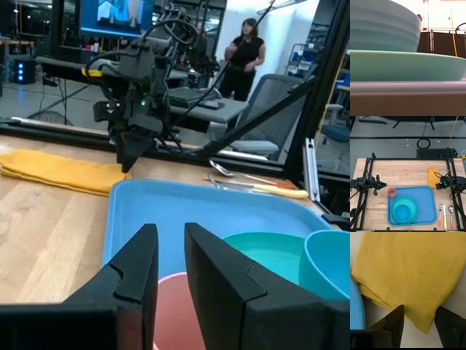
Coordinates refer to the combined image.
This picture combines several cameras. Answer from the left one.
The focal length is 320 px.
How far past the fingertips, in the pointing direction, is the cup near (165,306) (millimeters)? 62 millimeters
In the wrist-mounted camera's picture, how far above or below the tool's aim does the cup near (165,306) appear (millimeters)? down: 88 millimeters
